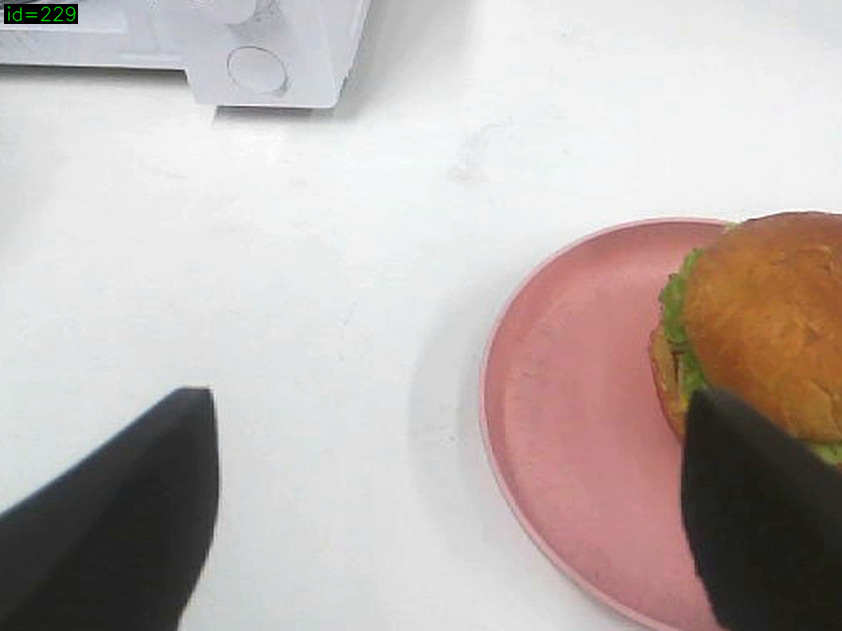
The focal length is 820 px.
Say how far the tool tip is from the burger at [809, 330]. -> 0.226 meters
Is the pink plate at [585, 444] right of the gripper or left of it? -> Right
